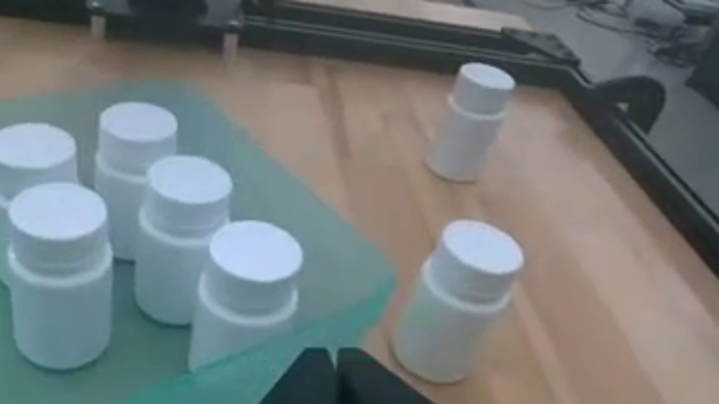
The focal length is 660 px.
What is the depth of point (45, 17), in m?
0.536
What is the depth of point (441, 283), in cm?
28.6
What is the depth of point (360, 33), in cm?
59.1
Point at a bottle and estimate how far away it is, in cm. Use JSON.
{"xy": [469, 271], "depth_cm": 27.4}
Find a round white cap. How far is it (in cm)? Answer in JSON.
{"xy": [29, 148], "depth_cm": 27.4}
